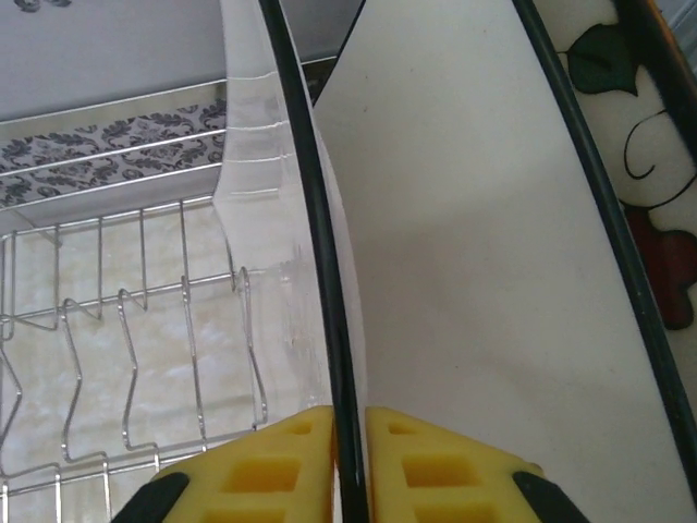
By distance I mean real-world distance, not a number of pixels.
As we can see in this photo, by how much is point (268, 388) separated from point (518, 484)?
0.819 feet

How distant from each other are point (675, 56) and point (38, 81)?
256 mm

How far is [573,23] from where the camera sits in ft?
0.40

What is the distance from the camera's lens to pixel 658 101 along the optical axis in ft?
0.33

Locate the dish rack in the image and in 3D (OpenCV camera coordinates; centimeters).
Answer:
(131, 327), at (-15.7, 4.4, 30.8)

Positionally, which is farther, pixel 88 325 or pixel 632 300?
pixel 88 325

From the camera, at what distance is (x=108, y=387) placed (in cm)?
29.6

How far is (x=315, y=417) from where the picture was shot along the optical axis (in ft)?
0.27

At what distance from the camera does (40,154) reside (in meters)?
0.26

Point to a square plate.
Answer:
[322,250]

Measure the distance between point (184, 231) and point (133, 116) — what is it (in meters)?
0.10

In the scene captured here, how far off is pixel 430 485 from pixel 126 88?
23.8 centimetres

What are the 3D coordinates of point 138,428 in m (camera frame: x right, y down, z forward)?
(-0.142, 0.110, 0.288)

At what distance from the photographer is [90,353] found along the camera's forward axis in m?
0.30

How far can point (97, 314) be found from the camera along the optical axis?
31.1 cm

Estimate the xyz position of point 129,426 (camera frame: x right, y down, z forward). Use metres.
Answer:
(-0.150, 0.109, 0.289)

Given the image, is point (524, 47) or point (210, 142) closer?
point (524, 47)

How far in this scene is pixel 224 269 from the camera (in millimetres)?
317
